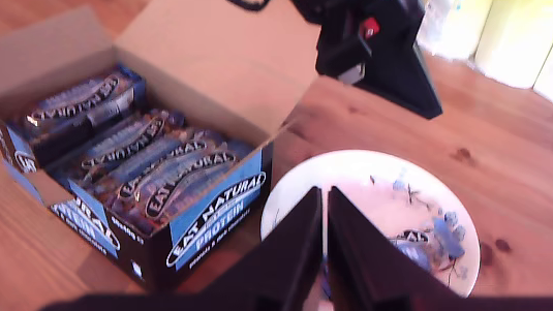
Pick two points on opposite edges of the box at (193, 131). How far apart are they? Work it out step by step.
True size ≈ 27.9 cm
Endpoints: (72, 10), (261, 199)
Size in the image = sqrt((261 - 72)^2 + (199 - 10)^2) = 267 px
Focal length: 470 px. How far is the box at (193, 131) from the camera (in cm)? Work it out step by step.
Distance from the camera = focal length * true size / size in the image = 470 * 27.9 / 267 = 49.1 cm
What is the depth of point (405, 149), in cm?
55.9
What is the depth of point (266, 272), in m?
0.09
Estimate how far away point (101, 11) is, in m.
0.75
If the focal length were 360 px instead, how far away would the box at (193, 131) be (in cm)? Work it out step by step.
Distance from the camera = focal length * true size / size in the image = 360 * 27.9 / 267 = 37.6 cm
